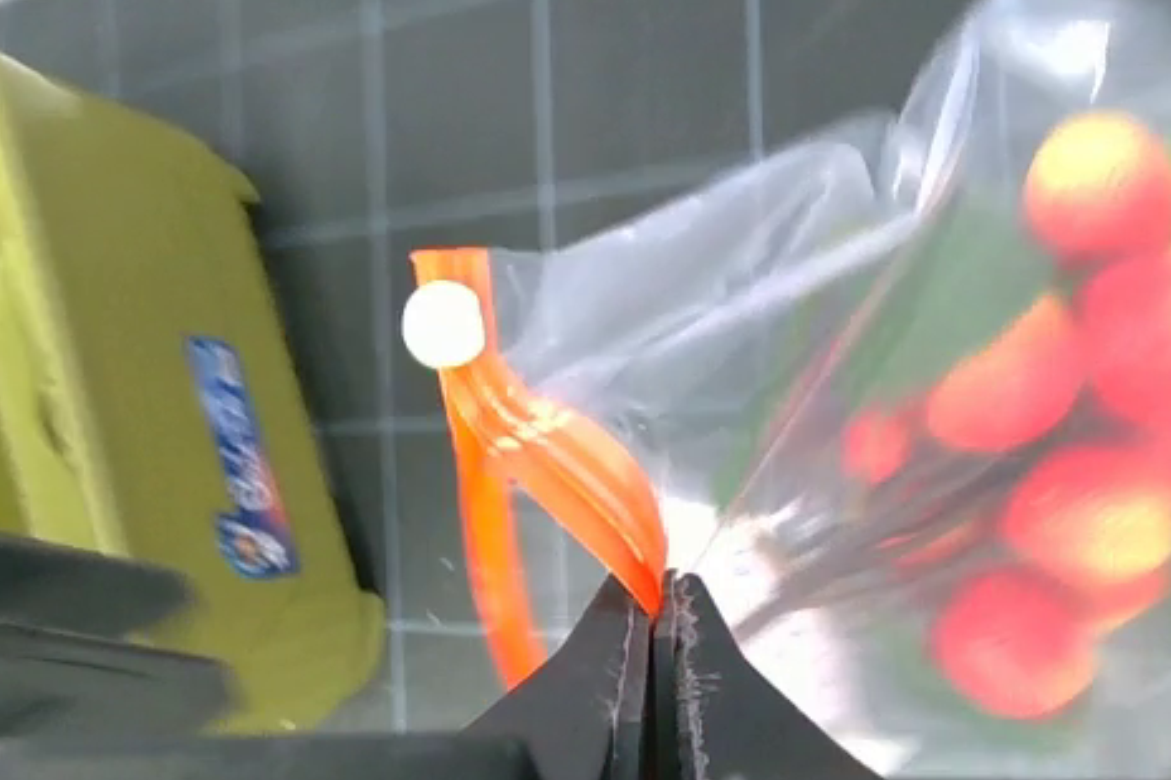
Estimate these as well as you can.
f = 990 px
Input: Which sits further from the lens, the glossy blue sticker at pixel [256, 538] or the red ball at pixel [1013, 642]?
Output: the glossy blue sticker
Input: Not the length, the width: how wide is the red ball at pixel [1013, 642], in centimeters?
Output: 5.7cm
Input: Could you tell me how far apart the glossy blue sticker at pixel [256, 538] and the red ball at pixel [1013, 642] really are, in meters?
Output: 0.331m
